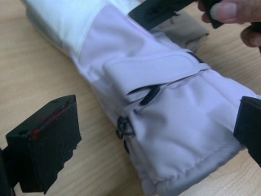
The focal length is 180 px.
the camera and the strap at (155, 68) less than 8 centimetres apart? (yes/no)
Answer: No.
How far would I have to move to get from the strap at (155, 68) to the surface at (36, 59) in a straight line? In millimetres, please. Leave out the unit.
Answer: 137
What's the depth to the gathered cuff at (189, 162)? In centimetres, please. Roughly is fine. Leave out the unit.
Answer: 10
